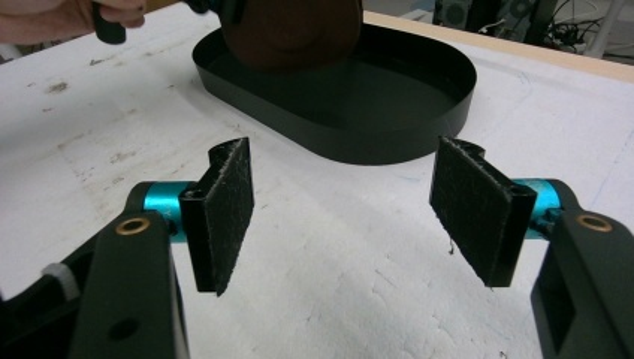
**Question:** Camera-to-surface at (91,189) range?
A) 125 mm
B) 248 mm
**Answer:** B) 248 mm

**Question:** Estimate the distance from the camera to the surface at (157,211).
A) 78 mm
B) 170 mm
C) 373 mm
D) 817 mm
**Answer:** A) 78 mm

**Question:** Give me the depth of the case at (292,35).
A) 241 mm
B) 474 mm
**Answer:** A) 241 mm

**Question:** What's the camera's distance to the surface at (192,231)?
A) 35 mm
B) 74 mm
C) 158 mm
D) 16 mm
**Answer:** B) 74 mm

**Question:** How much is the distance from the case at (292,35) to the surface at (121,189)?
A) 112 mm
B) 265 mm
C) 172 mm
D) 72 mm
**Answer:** C) 172 mm

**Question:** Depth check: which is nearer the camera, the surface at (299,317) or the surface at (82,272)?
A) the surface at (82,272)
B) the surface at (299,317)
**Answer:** A) the surface at (82,272)

